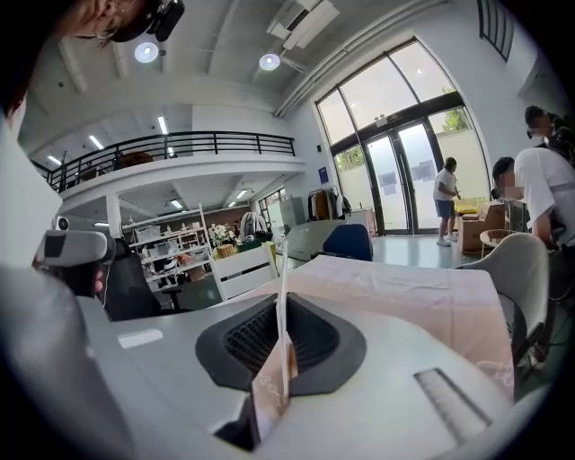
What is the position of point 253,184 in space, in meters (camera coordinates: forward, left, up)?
(5.373, 1.386, 1.760)

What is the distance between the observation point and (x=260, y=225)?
1.717m

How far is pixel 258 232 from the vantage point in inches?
63.94

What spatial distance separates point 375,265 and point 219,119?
4.980 m

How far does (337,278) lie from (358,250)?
1.865 ft

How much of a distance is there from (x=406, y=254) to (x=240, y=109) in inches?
234.04

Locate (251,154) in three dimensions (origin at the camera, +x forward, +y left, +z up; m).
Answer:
(3.281, 0.961, 1.941)

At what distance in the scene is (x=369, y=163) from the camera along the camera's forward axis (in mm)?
2893

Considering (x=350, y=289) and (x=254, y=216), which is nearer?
(x=350, y=289)

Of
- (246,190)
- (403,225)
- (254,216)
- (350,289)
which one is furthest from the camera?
(246,190)

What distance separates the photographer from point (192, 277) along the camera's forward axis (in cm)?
301.9

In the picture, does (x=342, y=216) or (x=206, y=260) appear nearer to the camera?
(x=206, y=260)

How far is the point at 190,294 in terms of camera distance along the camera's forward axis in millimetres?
2275

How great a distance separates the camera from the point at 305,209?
4.794 metres

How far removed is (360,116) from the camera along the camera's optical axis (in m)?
2.667

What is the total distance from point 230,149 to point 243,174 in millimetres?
779

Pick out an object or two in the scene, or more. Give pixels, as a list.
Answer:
- card [282,296]

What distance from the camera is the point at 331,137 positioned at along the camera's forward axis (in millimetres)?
3572
